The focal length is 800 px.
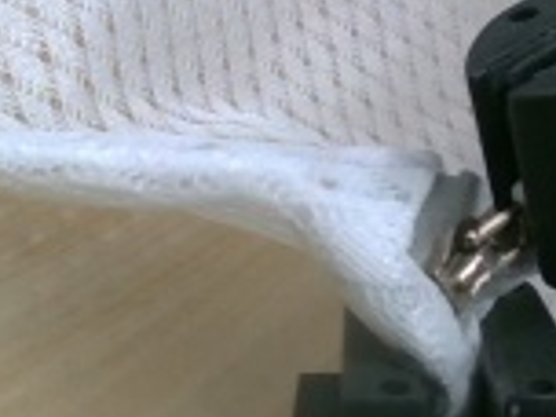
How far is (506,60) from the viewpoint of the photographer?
76 mm

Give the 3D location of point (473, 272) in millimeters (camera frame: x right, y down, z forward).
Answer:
(21, 7, 83)

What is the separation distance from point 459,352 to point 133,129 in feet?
0.26

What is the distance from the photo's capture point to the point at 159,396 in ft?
0.43

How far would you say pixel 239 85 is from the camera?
0.16 metres

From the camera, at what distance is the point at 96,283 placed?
133 mm

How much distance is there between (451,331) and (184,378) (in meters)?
0.06

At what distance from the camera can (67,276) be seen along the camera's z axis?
0.13m

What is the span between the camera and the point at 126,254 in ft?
0.45

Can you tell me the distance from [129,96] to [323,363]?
6.1 centimetres

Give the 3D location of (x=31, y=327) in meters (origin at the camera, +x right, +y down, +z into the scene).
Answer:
(-0.037, 0.018, 0.123)

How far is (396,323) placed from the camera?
0.268 ft

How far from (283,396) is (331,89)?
2.56 inches

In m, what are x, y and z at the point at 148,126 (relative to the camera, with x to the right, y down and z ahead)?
(-0.022, -0.014, 0.145)

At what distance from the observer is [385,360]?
3.24 inches

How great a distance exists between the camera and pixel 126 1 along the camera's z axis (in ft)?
0.48
